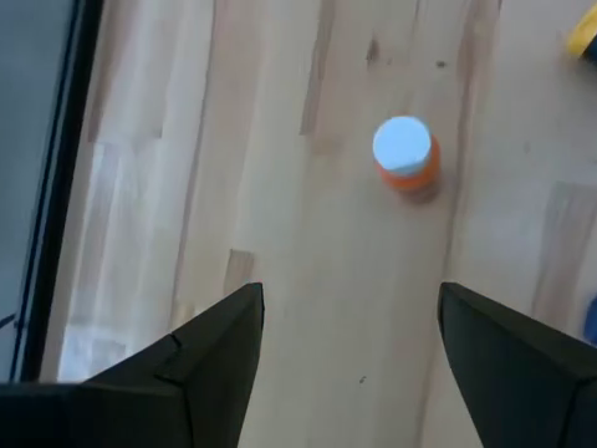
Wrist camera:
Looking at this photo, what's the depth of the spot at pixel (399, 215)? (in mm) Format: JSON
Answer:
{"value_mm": 281}
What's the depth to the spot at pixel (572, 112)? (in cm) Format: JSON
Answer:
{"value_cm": 24.7}
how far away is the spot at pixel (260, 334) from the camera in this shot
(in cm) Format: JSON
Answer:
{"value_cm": 10.4}
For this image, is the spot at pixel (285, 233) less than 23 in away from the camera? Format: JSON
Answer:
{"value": true}
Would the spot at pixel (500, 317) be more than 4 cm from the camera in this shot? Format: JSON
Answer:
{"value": true}
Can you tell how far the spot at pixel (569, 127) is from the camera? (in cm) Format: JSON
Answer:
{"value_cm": 24.7}
